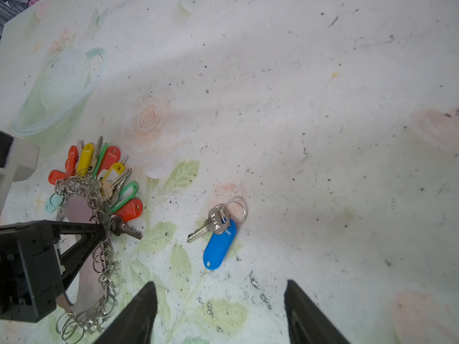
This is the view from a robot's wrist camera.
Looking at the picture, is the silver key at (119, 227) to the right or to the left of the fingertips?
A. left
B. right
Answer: A.
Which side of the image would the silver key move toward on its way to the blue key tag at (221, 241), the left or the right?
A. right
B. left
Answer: A.
